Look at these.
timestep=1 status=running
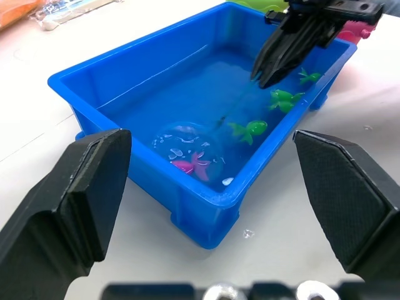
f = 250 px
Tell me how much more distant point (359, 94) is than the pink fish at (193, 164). 10.9 centimetres
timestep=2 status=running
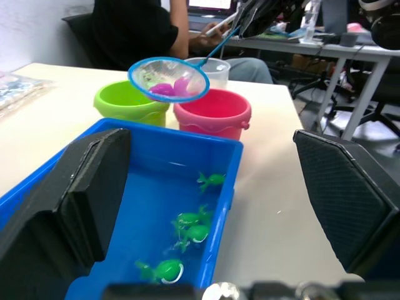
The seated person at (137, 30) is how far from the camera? 90.3 centimetres
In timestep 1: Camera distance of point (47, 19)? 41.1 centimetres
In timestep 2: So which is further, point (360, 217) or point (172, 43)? point (172, 43)
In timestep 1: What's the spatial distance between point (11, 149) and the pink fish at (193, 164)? 18.6 centimetres
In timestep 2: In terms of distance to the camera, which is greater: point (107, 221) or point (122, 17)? point (122, 17)
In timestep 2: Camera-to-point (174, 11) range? 102.3 centimetres
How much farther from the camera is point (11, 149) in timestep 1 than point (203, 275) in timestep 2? 8.7 centimetres
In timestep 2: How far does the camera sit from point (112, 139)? 7.6 centimetres
